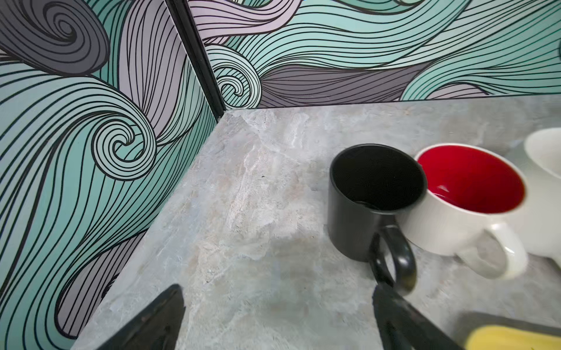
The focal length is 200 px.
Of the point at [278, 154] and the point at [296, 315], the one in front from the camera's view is the point at [296, 315].
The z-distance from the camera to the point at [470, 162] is 20.6 centimetres.
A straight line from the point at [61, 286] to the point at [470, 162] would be 50.0 centimetres long.
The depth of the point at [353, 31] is 38.1 centimetres.
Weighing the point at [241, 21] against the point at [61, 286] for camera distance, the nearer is the point at [61, 286].
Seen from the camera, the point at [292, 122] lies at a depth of 43.1 centimetres.
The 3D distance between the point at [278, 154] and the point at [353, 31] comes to 26.9 centimetres.
